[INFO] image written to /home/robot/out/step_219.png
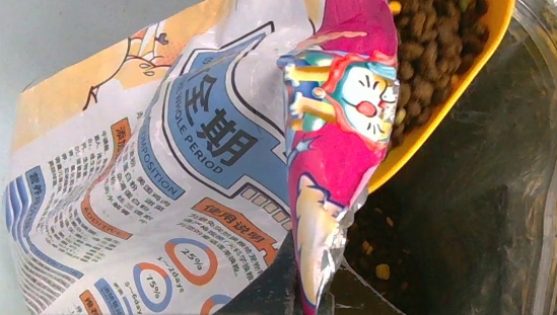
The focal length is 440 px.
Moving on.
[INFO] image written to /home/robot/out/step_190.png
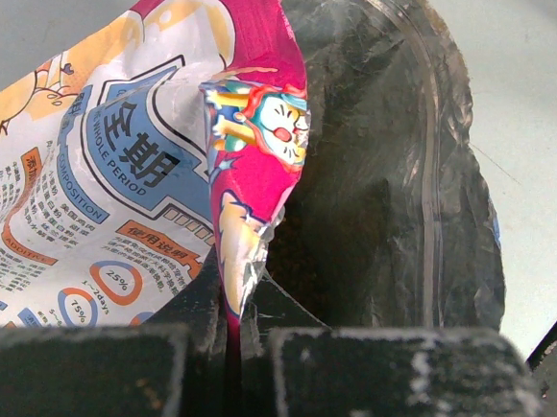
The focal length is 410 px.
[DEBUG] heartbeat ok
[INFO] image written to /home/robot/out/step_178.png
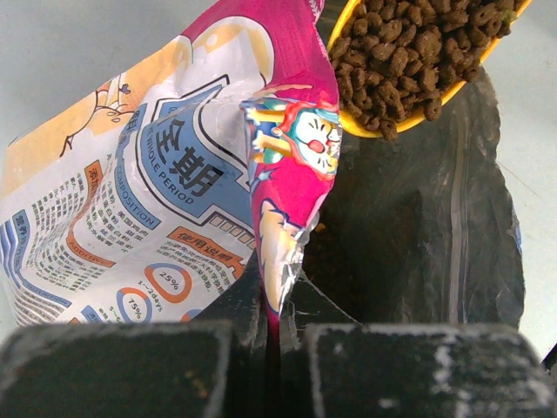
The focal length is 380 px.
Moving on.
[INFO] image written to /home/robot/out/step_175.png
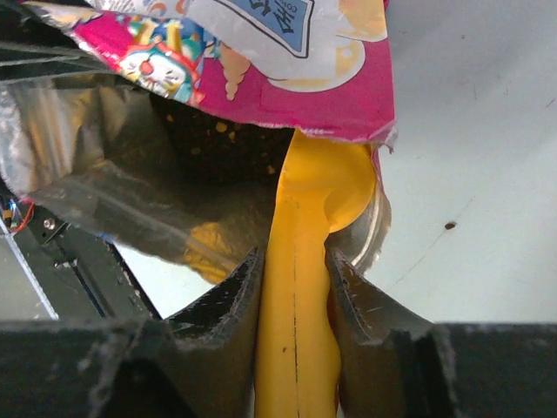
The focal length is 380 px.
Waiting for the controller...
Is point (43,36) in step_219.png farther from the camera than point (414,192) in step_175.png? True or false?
True

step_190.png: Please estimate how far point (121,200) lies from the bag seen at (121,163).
0.015 meters

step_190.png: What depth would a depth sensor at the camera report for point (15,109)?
0.188 meters

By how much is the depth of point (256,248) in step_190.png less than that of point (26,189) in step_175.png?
0.099 meters

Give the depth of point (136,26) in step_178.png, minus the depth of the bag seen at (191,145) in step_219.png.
0.240 meters

